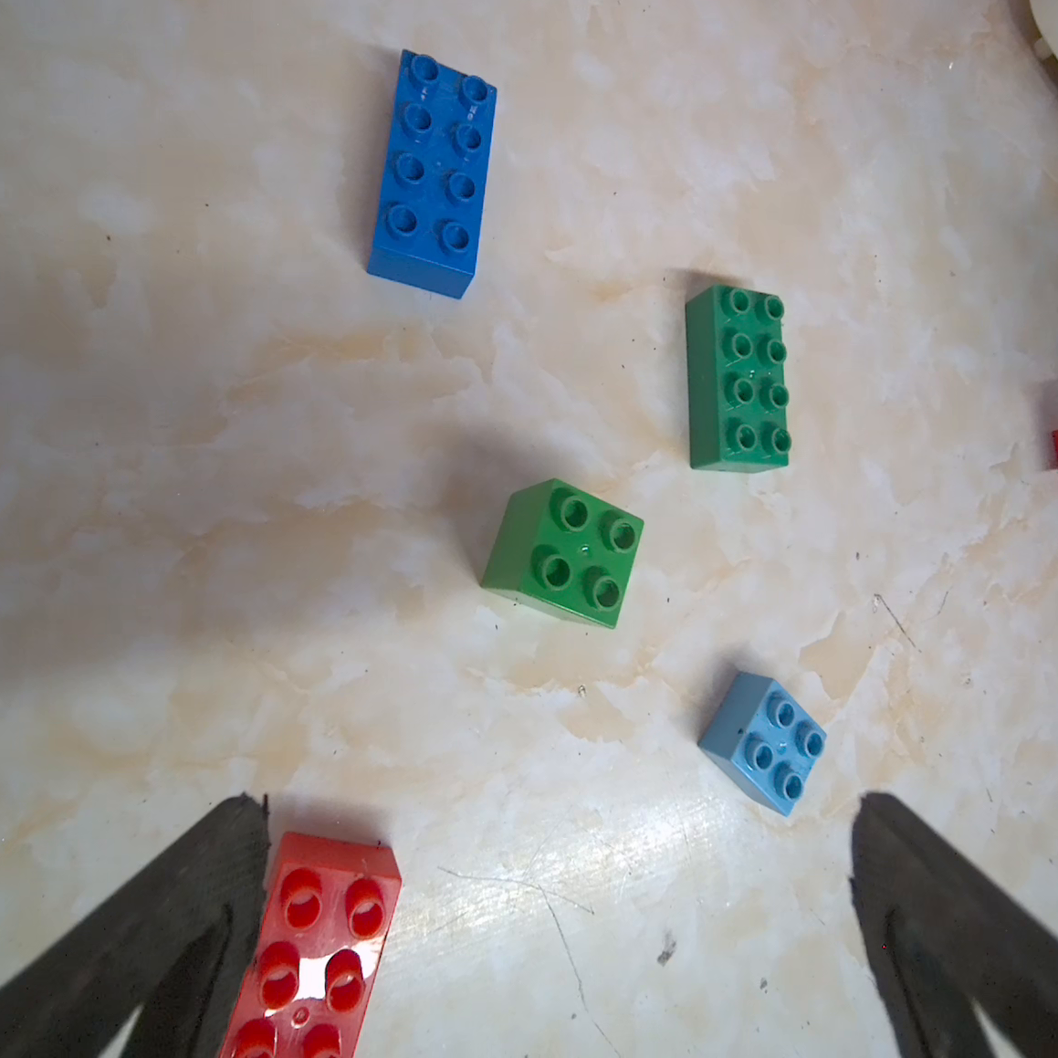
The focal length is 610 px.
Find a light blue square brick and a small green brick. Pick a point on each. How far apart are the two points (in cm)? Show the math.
Light blue square brick: pixel (760, 740), depth ≈ 20.7 cm
Small green brick: pixel (566, 539), depth ≈ 17.0 cm
Gap across the image ≈ 9.4 cm
Depth gap = 20.7 − 17.0 = 3.7 cm
Distance = √(gap across the image² + depth gap²) = √(9.4² + 3.7²) = 10.1 cm
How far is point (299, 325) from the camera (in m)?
0.186
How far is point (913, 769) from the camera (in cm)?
26.2
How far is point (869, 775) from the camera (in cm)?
25.2
